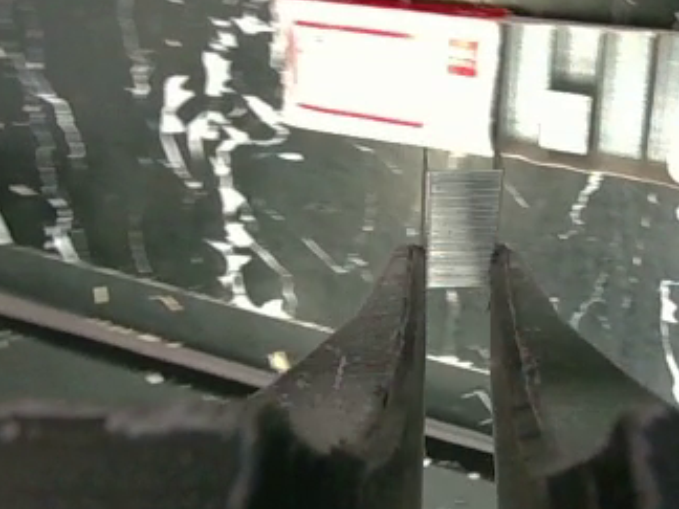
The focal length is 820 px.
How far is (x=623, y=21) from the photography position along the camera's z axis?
20.1 centimetres

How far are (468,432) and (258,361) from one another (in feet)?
0.29

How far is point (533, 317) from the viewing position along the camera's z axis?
10.8 centimetres

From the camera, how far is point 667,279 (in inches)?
8.97

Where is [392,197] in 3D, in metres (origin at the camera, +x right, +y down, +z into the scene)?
(0.017, -0.018, 0.259)

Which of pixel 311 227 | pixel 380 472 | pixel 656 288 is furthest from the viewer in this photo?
pixel 311 227

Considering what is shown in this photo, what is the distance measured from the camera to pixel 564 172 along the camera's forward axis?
0.23 meters

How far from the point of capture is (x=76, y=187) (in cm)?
32.2

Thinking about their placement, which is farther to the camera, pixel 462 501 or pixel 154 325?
pixel 154 325

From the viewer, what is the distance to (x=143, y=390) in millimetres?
356

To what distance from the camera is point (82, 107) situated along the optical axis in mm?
303

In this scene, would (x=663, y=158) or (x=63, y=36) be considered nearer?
(x=663, y=158)

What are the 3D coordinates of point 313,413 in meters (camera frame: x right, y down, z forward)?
(-0.002, 0.015, 0.081)

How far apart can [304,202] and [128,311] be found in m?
0.11

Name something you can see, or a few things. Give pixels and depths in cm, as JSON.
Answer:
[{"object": "small staple box", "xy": [497, 99], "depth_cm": 21.7}]

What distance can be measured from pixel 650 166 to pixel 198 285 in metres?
0.17

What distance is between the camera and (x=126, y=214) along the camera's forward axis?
1.038ft

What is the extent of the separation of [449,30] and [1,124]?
191mm
